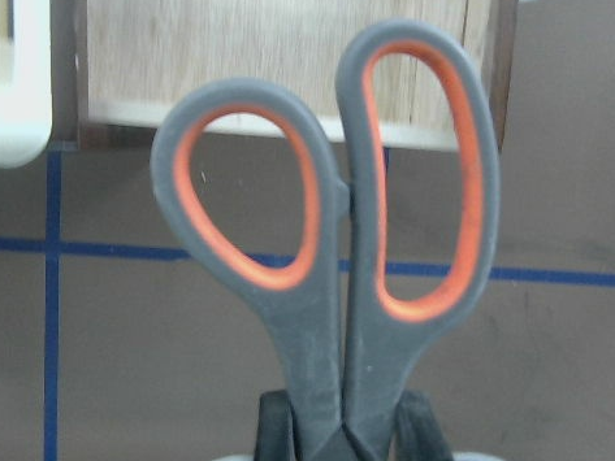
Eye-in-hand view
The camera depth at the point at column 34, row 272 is 445 millimeters.
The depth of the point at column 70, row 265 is 446 millimeters.
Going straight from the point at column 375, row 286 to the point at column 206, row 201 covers 313 millimeters.
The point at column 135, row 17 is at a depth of 299 millimeters.
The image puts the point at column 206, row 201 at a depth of 444 millimeters.
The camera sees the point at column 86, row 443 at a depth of 468 millimeters.
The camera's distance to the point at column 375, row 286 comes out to 147 millimeters.
